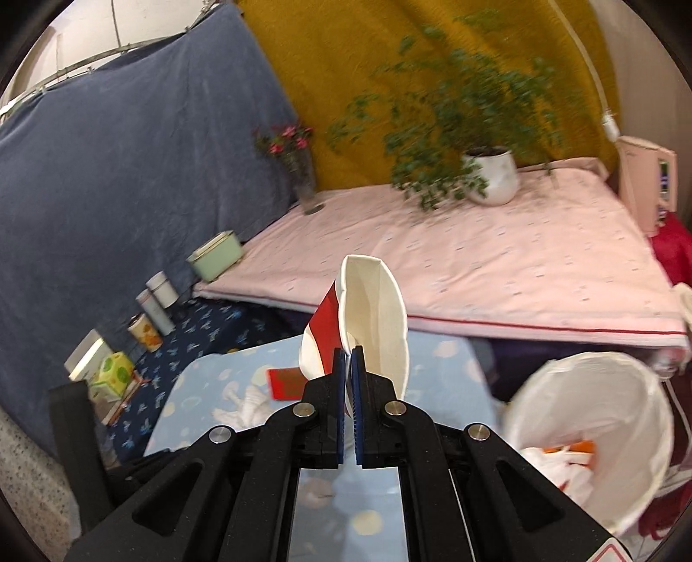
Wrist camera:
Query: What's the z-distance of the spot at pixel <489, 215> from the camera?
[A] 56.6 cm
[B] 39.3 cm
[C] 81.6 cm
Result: [A]
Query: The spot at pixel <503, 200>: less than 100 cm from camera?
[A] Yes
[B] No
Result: [A]
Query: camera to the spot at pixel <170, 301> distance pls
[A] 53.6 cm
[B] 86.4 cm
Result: [B]
